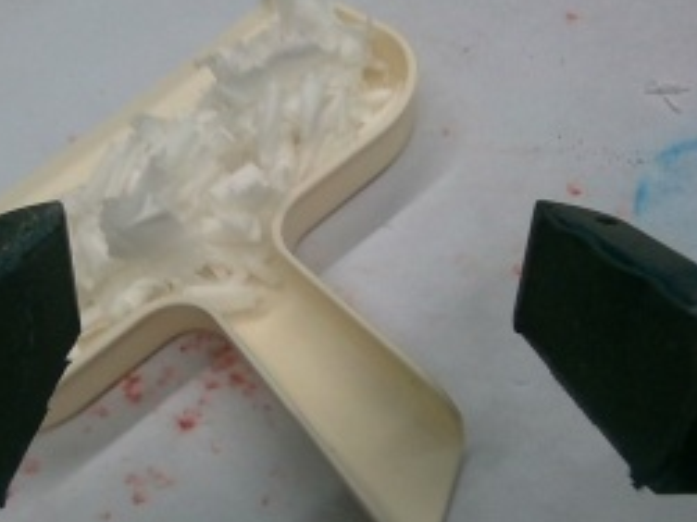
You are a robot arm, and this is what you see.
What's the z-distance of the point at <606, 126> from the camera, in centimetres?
I'd say 17.9 cm.
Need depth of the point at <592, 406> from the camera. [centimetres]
9.0 cm.
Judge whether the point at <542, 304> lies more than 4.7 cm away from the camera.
yes
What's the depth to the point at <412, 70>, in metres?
I'd estimate 0.175 m.
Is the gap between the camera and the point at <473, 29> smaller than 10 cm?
no
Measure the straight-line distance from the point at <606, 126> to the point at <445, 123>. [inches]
1.7 in
